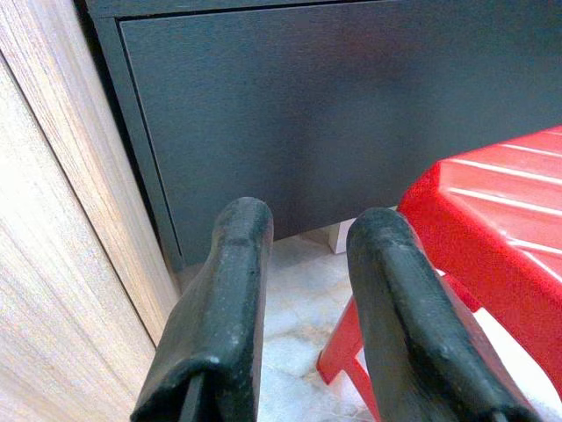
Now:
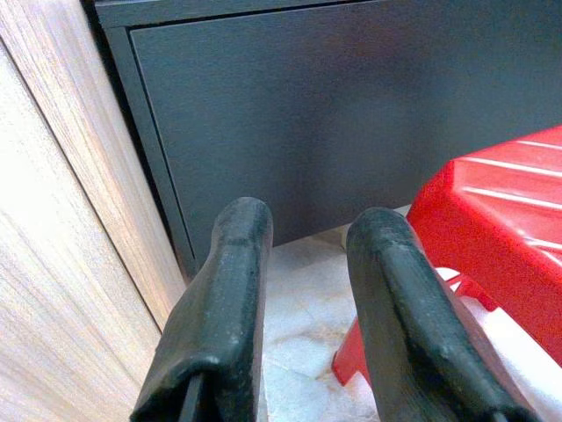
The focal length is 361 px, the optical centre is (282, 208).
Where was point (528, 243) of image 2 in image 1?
[509, 243]
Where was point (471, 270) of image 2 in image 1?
[455, 270]
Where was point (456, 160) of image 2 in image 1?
[442, 161]
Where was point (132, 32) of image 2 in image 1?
[121, 24]
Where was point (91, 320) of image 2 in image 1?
[73, 314]
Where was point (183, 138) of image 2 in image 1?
[172, 133]
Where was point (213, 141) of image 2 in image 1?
[202, 136]
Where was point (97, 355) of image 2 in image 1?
[79, 350]
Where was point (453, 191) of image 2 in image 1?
[439, 191]
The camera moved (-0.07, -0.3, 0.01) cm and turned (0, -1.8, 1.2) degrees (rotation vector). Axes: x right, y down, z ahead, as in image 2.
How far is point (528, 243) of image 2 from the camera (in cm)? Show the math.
Match in image 1: (509, 243)
Lens distortion: small
Corrected for the turn = (509, 243) rotated by (0, 1.8, -1.2) degrees = (526, 239)
Shift in y = 239 - 243 = -4 px, too small to triangulate
Depth by eye ≈ 25.8 cm
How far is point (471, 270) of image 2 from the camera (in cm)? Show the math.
Match in image 1: (455, 270)
Lens distortion: small
Corrected for the turn = (455, 270) rotated by (0, 1.8, -1.2) degrees = (470, 267)
Shift in y = 267 - 270 = -3 px, too small to triangulate
Depth by eye ≈ 30.1 cm
